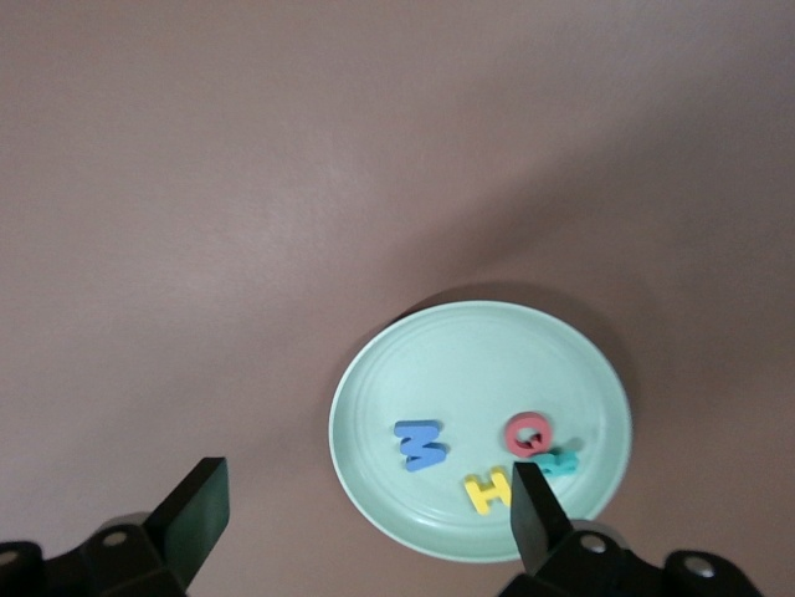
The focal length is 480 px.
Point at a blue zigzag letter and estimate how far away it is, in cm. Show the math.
Location: (417, 434)
Opposite edges: (400, 448), (437, 437)
Apparent size = √((437 - 400)² + (448 - 437)²) = 39 px
Physical size ≈ 2.8 cm
Depth = focal length × physical size / apparent size = 480 × 2.8 / 39 = 34.5 cm
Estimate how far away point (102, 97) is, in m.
0.300
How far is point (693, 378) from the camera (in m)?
0.326
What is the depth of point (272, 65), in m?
0.288
